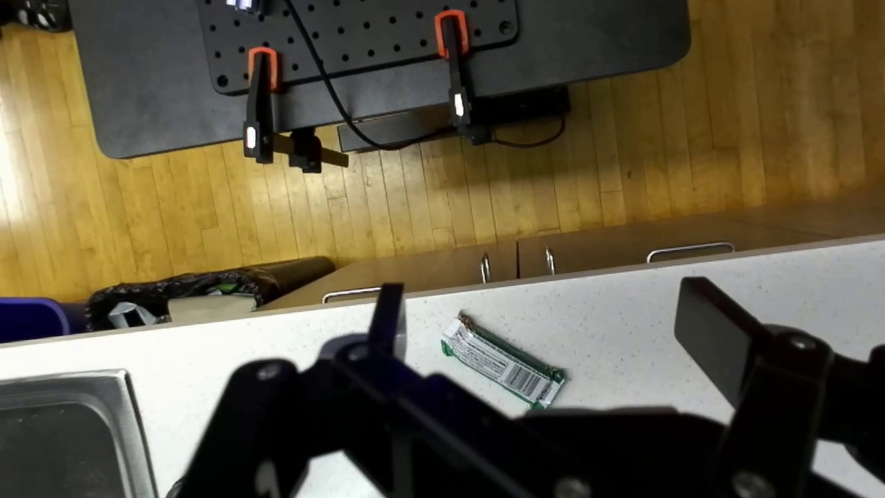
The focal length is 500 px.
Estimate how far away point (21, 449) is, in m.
0.659
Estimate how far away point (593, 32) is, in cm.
47.6
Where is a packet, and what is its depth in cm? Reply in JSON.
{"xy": [502, 364], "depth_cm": 52.7}
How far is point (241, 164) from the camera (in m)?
1.498
